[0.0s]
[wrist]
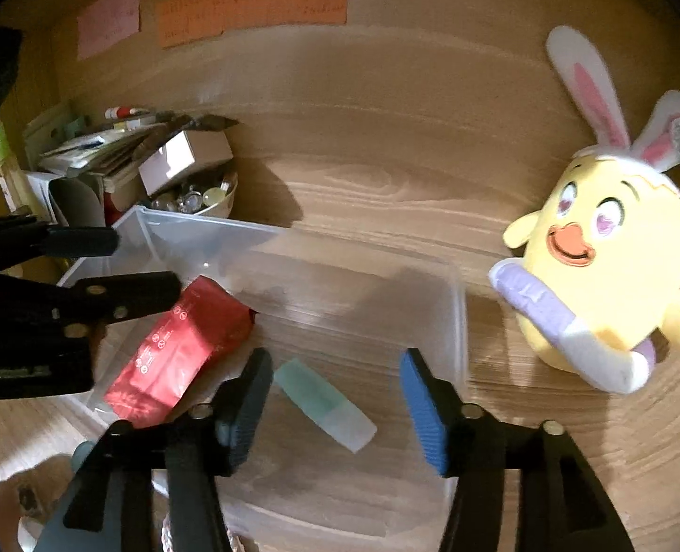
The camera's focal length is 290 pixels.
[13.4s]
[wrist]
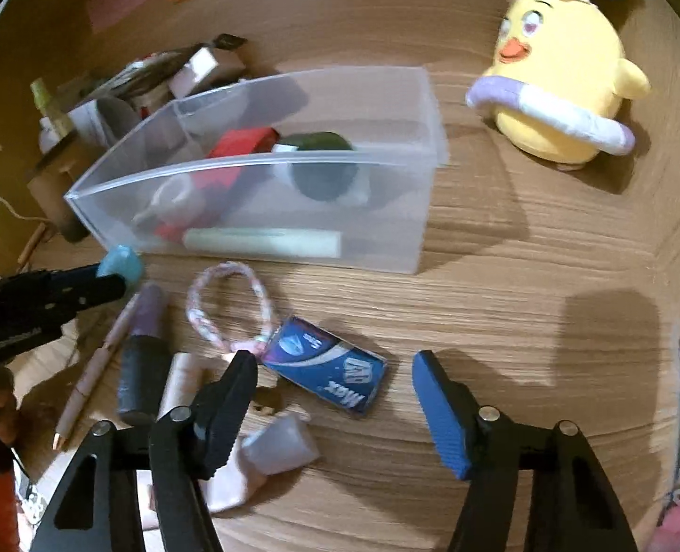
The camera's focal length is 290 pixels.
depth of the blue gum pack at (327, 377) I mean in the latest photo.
115 mm
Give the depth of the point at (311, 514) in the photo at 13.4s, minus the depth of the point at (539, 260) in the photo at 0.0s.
-89 mm
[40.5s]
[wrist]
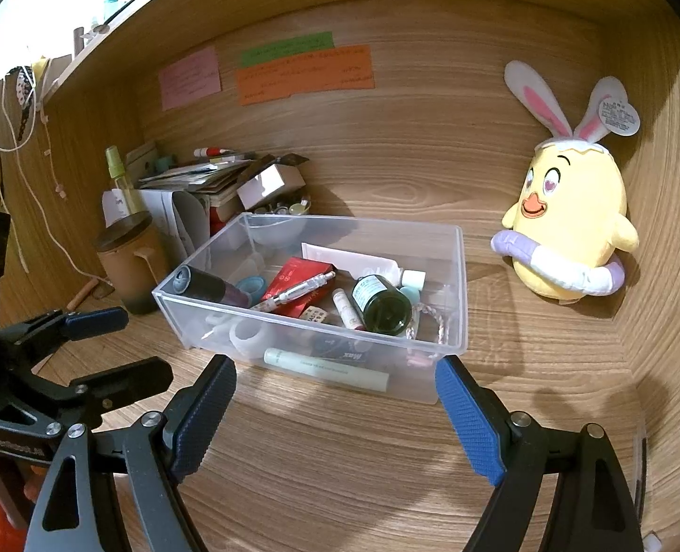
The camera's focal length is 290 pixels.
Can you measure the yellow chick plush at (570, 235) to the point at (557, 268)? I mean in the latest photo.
37 mm
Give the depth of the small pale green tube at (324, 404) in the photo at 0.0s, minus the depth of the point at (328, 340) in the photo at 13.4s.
37 mm
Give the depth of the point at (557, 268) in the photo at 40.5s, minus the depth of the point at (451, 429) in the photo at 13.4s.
133 mm
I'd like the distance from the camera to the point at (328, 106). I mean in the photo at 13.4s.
227 mm
